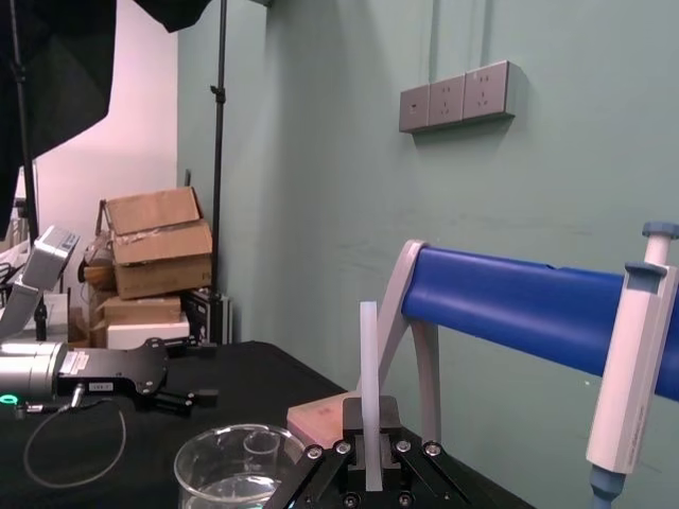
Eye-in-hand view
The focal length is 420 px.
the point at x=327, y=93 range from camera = 119 centimeters
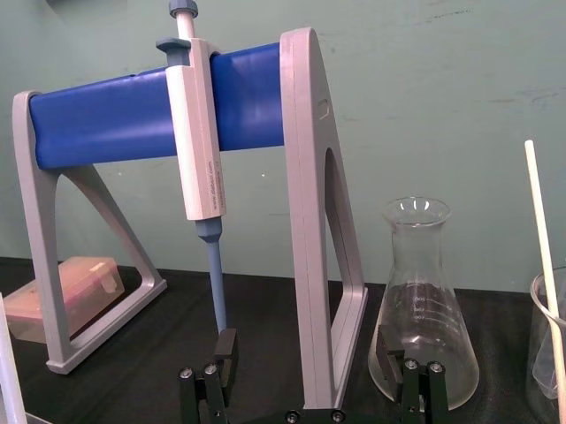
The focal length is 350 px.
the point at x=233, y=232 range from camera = 80 centimeters
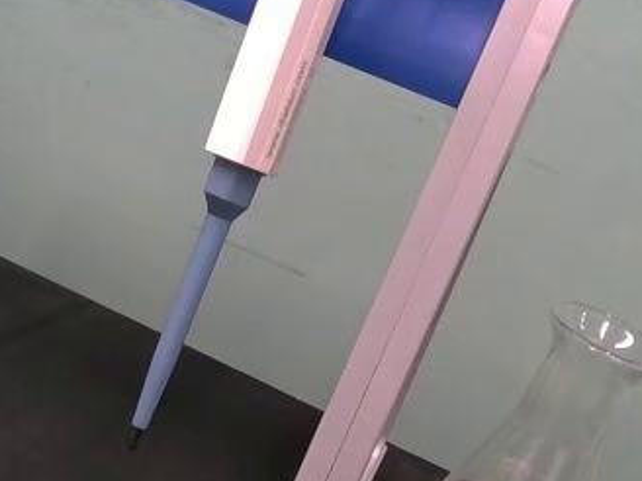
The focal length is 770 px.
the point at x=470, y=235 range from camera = 26 centimeters
